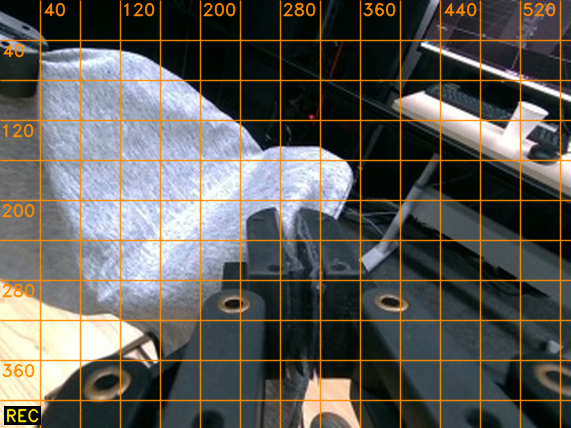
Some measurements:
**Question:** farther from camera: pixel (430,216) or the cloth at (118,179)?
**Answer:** pixel (430,216)

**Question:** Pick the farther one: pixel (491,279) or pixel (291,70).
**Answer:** pixel (491,279)

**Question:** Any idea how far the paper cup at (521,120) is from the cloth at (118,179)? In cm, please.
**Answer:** 117

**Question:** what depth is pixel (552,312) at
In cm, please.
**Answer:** 179

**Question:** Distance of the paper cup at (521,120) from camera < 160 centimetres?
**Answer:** yep

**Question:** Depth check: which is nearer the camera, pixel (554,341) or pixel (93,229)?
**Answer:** pixel (93,229)

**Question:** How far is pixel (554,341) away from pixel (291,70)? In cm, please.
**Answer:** 143

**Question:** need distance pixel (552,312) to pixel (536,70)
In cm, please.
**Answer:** 111

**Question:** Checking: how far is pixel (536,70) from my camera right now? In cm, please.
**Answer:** 123

